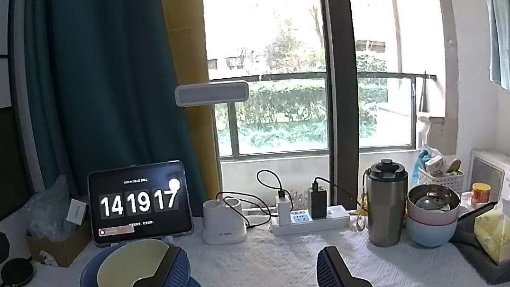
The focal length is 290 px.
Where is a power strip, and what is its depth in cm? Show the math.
Position in the image: (302, 223)
Endpoints: (270, 225), (349, 215)
Size in pixels = √((349 − 270)² + (225 − 215)²) = 80 px
True size ≈ 18.9 cm
Distance = focal length × true size ÷ size in pixels = 290 × 18.9 ÷ 80 = 68.5 cm
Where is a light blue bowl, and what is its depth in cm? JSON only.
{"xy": [431, 236], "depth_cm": 48.5}
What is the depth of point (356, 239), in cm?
59.7
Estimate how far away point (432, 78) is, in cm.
201.8
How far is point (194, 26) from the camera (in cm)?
57.5
